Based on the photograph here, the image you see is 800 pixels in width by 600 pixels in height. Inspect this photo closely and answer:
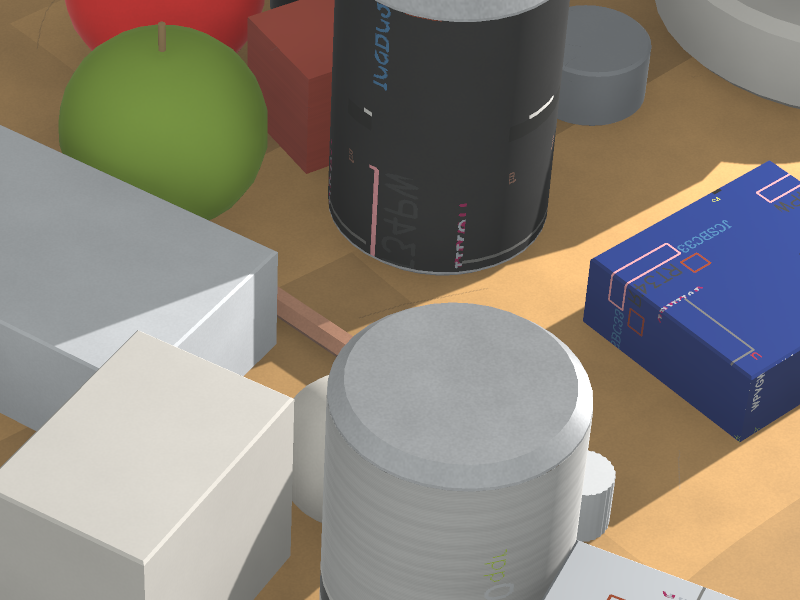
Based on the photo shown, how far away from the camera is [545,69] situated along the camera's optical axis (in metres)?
0.815

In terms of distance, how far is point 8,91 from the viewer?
3.022 feet

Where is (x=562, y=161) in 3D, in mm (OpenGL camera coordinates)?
(56, 48, -905)

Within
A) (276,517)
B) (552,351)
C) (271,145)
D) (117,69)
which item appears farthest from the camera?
(271,145)

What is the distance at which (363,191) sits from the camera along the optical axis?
84.2cm

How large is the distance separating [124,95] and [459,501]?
25.4 centimetres

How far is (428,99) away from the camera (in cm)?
80.5

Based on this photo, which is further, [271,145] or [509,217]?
[271,145]

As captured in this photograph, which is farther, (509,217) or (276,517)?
(509,217)

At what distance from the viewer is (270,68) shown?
35.04 inches

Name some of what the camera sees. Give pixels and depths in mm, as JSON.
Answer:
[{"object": "cylinder", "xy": [602, 66], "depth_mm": 908}]

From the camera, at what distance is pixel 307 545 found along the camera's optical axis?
76.5 cm

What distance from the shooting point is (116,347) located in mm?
766

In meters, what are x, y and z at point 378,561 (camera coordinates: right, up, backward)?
(-0.005, -0.065, -0.647)

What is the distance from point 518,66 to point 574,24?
0.420 ft

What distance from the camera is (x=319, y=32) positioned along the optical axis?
0.887 meters

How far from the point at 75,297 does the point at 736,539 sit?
0.689 feet

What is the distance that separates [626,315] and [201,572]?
7.27 inches
